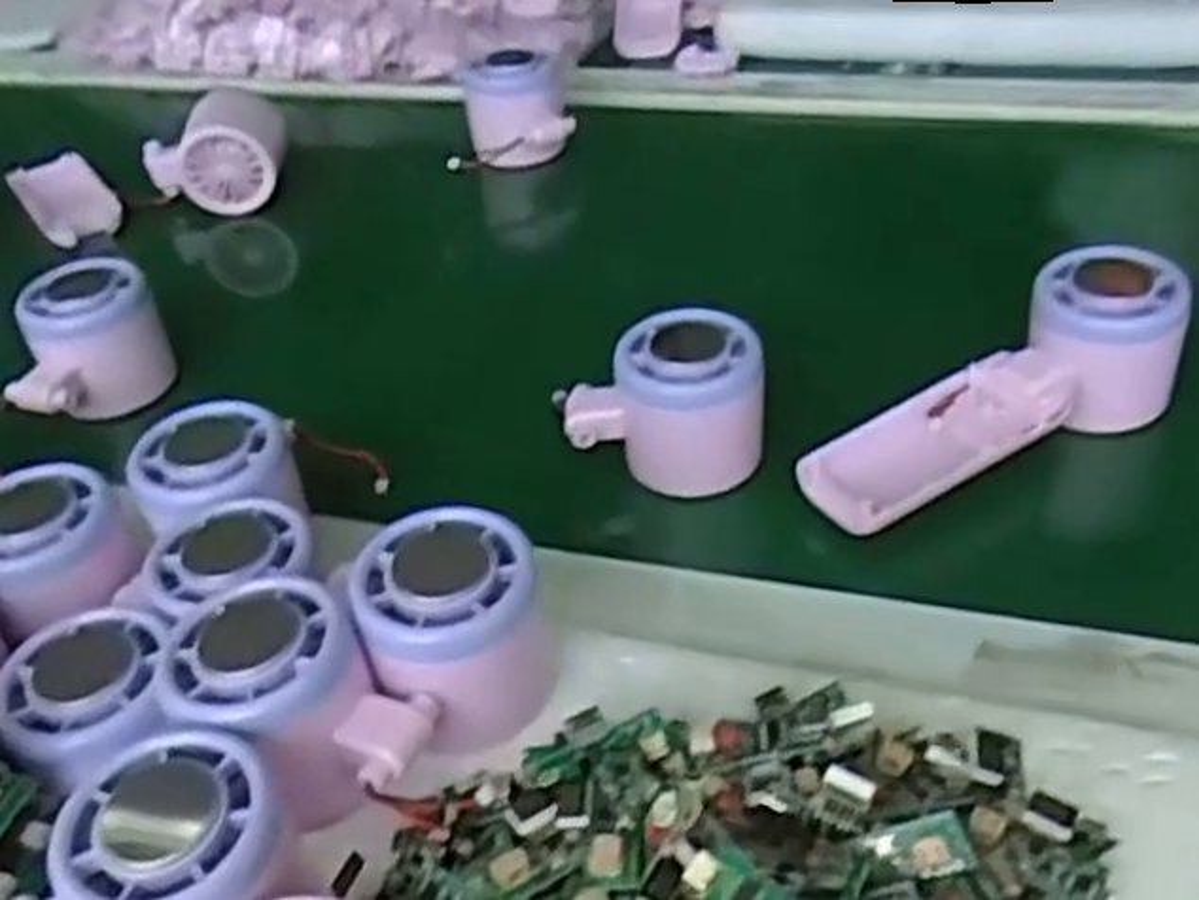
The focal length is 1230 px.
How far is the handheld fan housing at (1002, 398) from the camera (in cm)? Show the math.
Opposite edges: (853, 535), (1185, 271)
Actual size ~ 16.2 cm
Size in the image = sqrt((1185 - 853)**2 + (535 - 271)**2) = 424 px
Distance from the camera = focal length * actual size / size in the image = 1230 * 16.2 / 424 = 47.0 cm
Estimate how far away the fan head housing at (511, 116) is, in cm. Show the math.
Opposite edges: (518, 48), (518, 169)
Actual size ~ 7.0 cm
Size in the image = 169 - 48 = 121 px
Distance from the camera = focal length * actual size / size in the image = 1230 * 7.0 / 121 = 71.2 cm
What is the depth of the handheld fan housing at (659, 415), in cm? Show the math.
Opposite edges: (552, 399), (764, 399)
Actual size ~ 8.4 cm
Size in the image = 764 - 552 = 212 px
Distance from the camera = focal length * actual size / size in the image = 1230 * 8.4 / 212 = 48.7 cm
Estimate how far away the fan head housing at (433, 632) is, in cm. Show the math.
Opposite edges: (446, 506), (446, 755)
Actual size ~ 7.5 cm
Size in the image = 755 - 506 = 249 px
Distance from the camera = focal length * actual size / size in the image = 1230 * 7.5 / 249 = 37.0 cm
